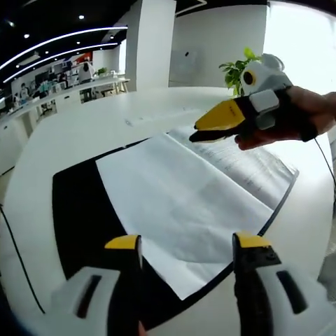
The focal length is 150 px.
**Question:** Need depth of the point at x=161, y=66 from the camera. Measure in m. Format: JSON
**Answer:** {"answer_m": 2.44}

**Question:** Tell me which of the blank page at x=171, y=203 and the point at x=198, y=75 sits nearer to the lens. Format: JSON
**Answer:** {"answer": "blank page at x=171, y=203"}

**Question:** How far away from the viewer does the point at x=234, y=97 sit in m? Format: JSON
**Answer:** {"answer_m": 0.92}

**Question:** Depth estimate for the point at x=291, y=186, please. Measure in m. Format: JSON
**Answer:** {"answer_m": 0.23}

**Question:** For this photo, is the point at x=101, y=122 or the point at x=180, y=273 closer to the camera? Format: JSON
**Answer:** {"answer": "point at x=180, y=273"}

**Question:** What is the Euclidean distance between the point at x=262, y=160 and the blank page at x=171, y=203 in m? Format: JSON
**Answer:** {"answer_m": 0.22}

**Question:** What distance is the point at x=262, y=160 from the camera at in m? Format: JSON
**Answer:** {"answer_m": 0.28}

